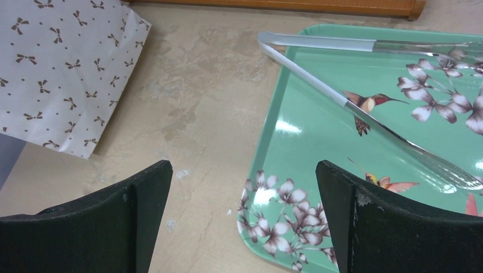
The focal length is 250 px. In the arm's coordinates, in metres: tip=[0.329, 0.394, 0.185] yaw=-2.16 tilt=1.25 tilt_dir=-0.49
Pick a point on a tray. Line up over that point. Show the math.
Tray: at (311, 135)
Where the gripper would land: (284, 196)
Error right in the picture ≈ 0.039 m
Error up in the picture ≈ 0.074 m
Picture right, in the arm's axes = (cos(yaw), sin(yaw)) = (cos(-2.16), sin(-2.16)) = (-0.556, -0.831)
Picture up, in the arm's axes = (-sin(yaw), cos(yaw)) = (0.831, -0.556)
Move = error right × picture right + error up × picture up = 0.039 × (-0.556, -0.831) + 0.074 × (0.831, -0.556) = (0.040, -0.074) m
Goal = tip + move = (0.329, 0.394) + (0.040, -0.074) = (0.369, 0.320) m
Distance to move = √(0.040² + (-0.074)²) = 0.084 m
Already lined up (within 0.02 m)? 0.084 ≥ 0.02, so no
